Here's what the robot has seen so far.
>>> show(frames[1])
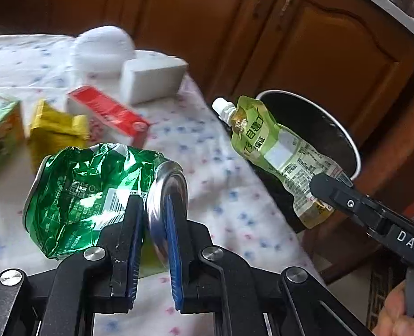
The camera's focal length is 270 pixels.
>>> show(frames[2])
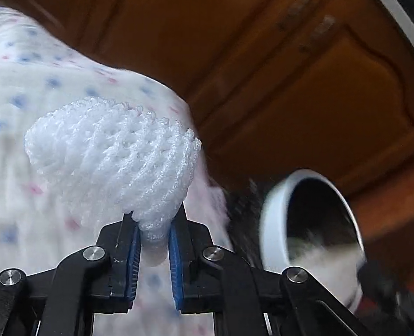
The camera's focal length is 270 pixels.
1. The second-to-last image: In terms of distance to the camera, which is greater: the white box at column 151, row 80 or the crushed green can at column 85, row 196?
The white box
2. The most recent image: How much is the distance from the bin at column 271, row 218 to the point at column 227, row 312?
9 inches
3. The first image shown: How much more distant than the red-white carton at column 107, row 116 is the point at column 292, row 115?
10 inches
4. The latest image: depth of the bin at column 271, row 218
11 inches
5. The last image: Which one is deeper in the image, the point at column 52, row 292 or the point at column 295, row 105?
The point at column 295, row 105
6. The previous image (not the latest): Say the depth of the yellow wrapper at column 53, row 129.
8 inches
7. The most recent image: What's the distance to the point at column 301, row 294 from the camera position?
3 inches
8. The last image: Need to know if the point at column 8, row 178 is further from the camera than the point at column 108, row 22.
No
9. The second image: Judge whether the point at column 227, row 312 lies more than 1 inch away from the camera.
Yes
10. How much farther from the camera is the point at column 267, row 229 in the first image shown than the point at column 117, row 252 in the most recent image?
7 inches
